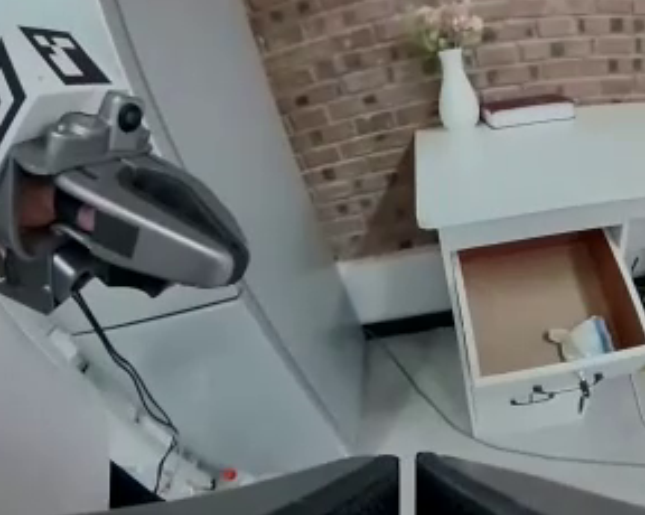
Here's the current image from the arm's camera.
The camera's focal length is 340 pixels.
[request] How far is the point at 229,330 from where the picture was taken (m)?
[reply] 0.635 m.
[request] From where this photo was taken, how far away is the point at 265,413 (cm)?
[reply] 79.6 cm.
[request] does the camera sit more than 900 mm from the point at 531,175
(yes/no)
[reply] No.
